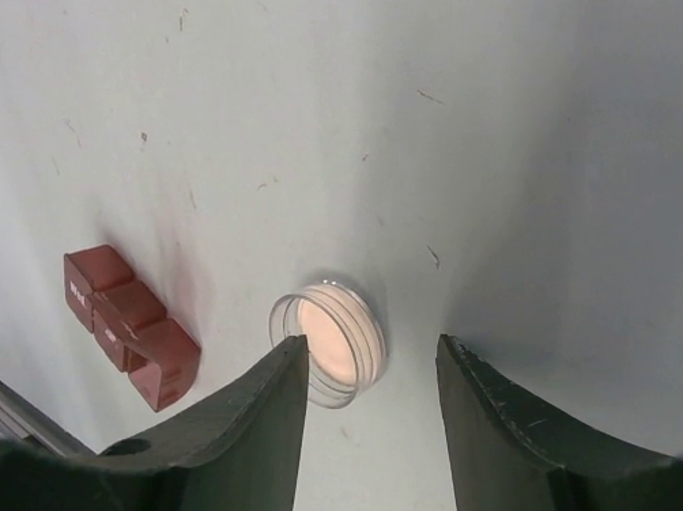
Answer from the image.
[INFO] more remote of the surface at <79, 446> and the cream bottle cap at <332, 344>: the surface at <79, 446>
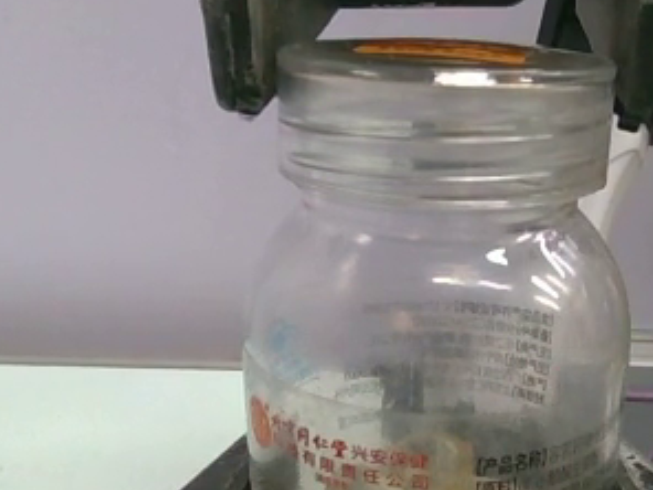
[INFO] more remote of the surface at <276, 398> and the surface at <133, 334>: the surface at <133, 334>
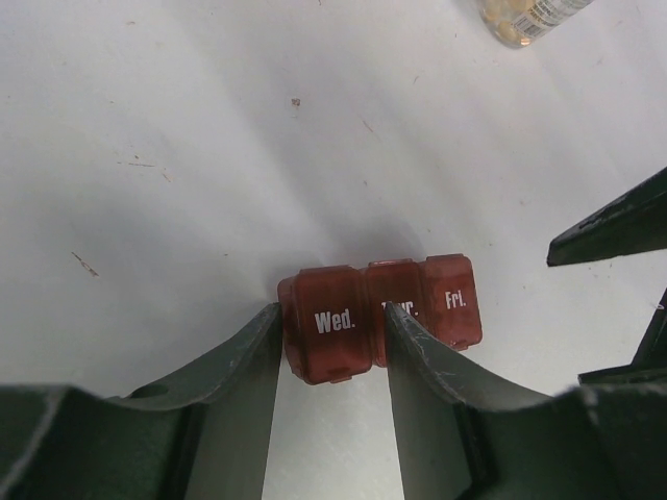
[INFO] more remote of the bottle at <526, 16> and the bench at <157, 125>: the bottle
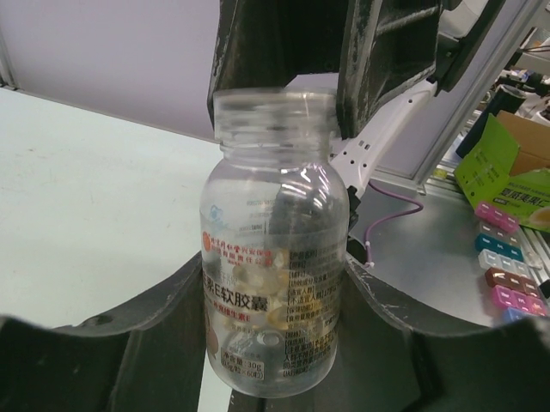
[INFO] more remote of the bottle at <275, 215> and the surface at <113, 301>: the surface at <113, 301>
